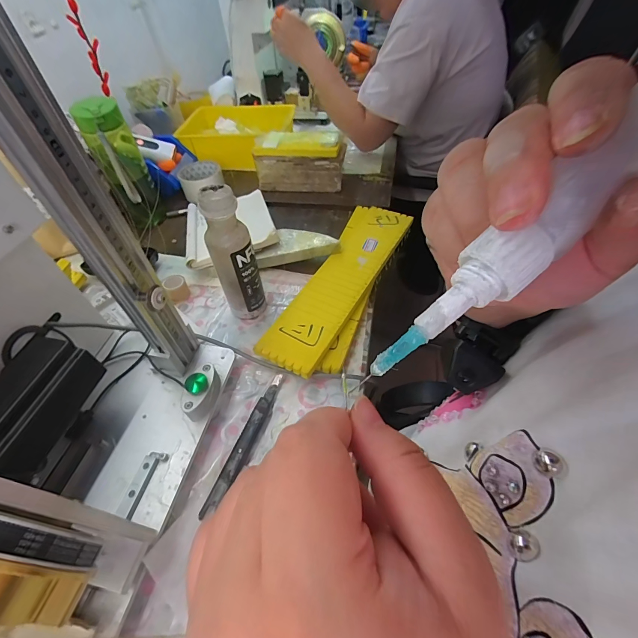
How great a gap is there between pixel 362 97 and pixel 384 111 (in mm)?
75

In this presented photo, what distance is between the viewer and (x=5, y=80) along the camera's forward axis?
0.18 metres

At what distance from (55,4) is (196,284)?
0.53 m

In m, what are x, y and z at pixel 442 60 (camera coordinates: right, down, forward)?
(0.232, -0.485, 0.621)

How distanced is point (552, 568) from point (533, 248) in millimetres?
157

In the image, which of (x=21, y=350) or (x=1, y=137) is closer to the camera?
(x=1, y=137)

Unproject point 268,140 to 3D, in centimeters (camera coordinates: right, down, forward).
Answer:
(-9.2, -32.6, 60.3)

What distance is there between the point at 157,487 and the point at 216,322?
0.715 ft

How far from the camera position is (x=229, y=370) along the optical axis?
39.9cm

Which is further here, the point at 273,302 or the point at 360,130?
the point at 360,130

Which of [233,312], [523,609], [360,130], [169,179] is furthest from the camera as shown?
[360,130]

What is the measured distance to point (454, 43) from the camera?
1.989ft

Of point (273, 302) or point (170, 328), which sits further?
point (273, 302)

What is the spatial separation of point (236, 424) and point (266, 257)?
0.25 meters

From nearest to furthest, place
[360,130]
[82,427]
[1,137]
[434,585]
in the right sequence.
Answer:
[434,585] < [1,137] < [82,427] < [360,130]

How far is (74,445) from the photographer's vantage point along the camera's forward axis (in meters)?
0.34

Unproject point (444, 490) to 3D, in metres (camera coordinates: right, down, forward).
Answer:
(0.035, 0.048, 0.093)

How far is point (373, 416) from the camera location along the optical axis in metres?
0.11

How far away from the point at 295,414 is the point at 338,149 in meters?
0.45

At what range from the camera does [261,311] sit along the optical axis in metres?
0.47

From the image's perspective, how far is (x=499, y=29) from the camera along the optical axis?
2.103ft

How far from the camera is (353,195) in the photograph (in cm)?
65.7

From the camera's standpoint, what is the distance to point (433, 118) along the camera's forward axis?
0.79m
